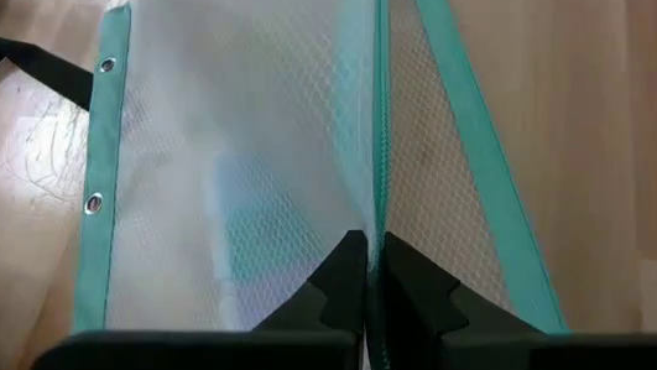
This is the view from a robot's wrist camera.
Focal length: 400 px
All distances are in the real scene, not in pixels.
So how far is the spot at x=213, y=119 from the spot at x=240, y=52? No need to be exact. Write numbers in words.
Forty-five millimetres.
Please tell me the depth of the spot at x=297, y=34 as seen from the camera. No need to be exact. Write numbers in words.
Two hundred thirty-six millimetres.
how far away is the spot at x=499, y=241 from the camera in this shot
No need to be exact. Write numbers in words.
One hundred seventy millimetres.
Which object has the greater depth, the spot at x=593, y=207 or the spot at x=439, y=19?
The spot at x=439, y=19.
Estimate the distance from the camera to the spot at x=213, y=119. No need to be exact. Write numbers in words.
Two hundred thirty-seven millimetres.
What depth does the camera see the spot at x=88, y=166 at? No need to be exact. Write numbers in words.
Two hundred sixty millimetres.
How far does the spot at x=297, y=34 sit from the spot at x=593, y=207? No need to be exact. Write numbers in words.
One hundred seventy-eight millimetres.
